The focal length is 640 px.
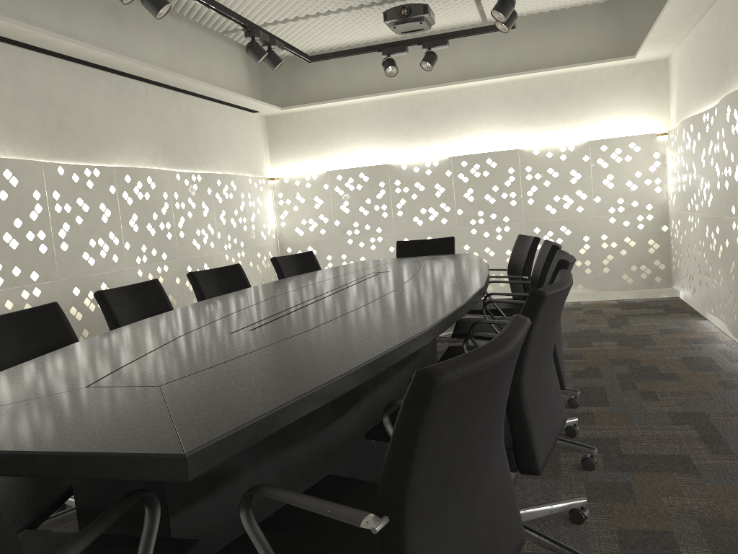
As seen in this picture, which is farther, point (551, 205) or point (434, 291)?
point (551, 205)

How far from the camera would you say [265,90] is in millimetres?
6366

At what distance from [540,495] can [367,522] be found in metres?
1.39

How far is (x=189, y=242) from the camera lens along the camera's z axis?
4.79 metres

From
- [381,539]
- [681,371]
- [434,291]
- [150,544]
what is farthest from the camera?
[681,371]

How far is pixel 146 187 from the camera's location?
4.33m

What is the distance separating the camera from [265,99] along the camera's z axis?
6.38 meters

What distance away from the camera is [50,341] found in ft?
7.17

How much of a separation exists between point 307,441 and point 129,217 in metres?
2.96

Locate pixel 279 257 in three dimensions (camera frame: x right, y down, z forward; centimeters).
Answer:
(-55, -12, 398)

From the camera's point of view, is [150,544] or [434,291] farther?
[434,291]

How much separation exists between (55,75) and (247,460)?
123 inches

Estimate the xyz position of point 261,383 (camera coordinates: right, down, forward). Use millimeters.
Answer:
(-208, 207, 1242)

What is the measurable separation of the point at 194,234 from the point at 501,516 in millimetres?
4127

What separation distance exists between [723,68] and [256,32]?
2.72 metres

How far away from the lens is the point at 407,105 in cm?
600

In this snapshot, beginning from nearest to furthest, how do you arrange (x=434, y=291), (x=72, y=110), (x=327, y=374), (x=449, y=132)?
(x=327, y=374) → (x=434, y=291) → (x=72, y=110) → (x=449, y=132)

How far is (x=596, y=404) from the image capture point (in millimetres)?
2937

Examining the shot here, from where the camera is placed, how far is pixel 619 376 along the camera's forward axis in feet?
10.9

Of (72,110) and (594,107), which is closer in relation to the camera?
(72,110)

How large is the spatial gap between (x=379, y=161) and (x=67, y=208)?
313 centimetres

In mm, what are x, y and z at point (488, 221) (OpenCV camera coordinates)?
(1083, -507, 5804)

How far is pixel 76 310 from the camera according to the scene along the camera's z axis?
372 centimetres
